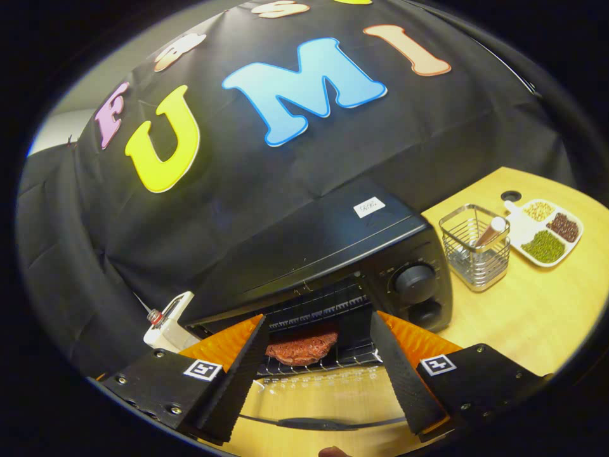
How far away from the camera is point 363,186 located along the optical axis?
30.3 centimetres

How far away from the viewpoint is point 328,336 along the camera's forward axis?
0.201 metres

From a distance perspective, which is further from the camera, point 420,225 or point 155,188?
point 155,188

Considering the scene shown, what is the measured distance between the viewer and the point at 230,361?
76 mm

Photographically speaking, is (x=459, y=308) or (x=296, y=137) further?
(x=296, y=137)

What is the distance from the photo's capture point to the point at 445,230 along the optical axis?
0.805ft

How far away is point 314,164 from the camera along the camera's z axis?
1.536ft

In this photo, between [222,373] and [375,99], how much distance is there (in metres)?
0.550

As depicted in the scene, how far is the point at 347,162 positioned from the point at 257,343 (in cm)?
45.2

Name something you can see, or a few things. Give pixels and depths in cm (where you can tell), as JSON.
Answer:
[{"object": "wire basket", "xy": [471, 251]}, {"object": "door handle", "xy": [319, 424]}, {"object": "reddish meat patty", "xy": [302, 345], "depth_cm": 20.1}]

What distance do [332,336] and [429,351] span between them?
5.84 inches

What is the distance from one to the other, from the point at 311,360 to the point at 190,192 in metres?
0.573

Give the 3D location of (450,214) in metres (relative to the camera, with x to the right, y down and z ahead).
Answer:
(0.219, -0.025, 0.249)

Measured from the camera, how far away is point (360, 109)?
0.383 m

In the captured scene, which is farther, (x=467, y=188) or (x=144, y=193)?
(x=144, y=193)

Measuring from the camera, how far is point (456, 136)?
368mm

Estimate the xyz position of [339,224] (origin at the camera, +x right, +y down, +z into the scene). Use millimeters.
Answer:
(39, -5, 221)

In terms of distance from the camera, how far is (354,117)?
0.394m
